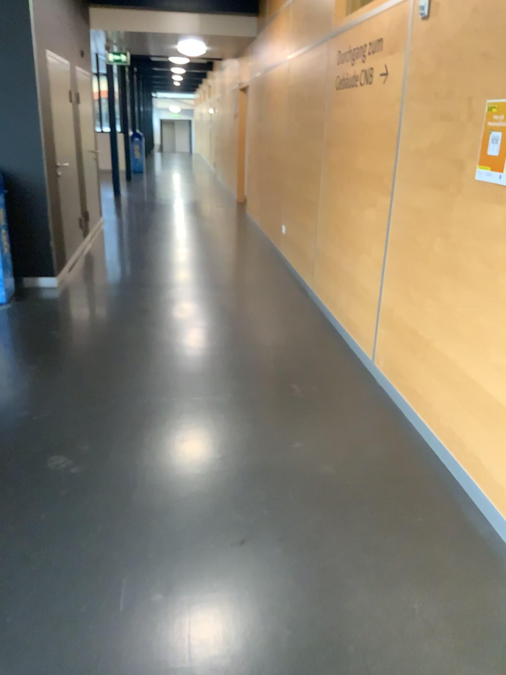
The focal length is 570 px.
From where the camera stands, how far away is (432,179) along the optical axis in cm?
261

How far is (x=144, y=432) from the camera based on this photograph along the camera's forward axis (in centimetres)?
277

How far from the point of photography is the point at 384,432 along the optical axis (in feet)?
9.33

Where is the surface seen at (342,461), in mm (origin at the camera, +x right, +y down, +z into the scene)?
(413, 598, 2580)

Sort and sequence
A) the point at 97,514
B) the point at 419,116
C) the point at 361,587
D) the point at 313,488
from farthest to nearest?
1. the point at 419,116
2. the point at 313,488
3. the point at 97,514
4. the point at 361,587

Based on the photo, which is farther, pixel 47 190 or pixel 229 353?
pixel 47 190

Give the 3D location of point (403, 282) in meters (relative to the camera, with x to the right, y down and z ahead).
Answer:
(0.79, -0.25, 2.97)

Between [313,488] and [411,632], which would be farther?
[313,488]

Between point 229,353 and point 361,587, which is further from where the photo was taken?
point 229,353

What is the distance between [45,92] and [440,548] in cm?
433

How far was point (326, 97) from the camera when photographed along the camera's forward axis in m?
4.83

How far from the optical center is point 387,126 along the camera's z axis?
3145 mm

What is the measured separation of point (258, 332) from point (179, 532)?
7.27ft

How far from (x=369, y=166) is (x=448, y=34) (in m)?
1.04

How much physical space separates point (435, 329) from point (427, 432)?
51 cm

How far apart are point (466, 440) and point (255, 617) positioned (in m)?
1.16

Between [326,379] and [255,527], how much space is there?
143 centimetres

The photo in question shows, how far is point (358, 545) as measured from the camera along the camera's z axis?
6.74 ft

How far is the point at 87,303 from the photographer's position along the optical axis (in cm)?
465

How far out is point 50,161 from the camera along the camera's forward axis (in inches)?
185

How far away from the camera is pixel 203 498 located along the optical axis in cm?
229

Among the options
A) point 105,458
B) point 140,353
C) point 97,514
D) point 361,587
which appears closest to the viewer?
point 361,587

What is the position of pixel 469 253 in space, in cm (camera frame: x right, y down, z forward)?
(89, -32, 232)
